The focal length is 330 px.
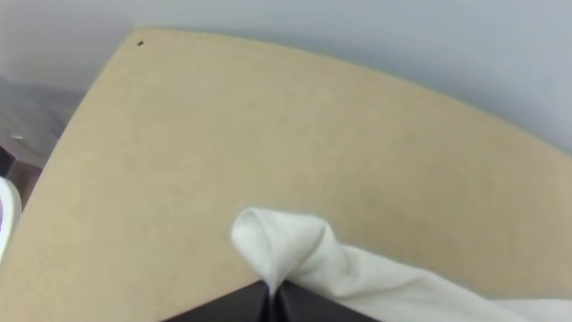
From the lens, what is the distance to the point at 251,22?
31.5 cm

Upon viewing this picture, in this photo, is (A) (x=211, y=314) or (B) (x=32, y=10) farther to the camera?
(B) (x=32, y=10)

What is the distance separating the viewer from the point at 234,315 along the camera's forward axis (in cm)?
6.5

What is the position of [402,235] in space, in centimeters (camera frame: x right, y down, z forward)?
(8.8, 5.4, 23.3)

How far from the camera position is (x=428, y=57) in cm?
30.0

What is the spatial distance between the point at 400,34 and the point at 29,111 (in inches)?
29.93

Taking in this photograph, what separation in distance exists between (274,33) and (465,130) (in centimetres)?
21.1

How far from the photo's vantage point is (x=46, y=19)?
33.6cm

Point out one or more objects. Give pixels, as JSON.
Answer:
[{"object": "shirt", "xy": [400, 287]}]

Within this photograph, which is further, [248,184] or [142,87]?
[142,87]

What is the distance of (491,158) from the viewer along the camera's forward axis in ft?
0.90

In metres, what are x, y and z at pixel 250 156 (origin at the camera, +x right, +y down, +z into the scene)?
(-0.028, -0.004, 0.257)

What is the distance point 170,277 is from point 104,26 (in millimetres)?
320

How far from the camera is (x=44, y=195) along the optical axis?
233mm

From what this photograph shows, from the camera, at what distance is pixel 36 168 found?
1.07 metres

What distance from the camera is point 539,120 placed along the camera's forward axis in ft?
1.00

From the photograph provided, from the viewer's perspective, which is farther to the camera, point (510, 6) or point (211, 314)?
point (510, 6)

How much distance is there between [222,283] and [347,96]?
0.19m
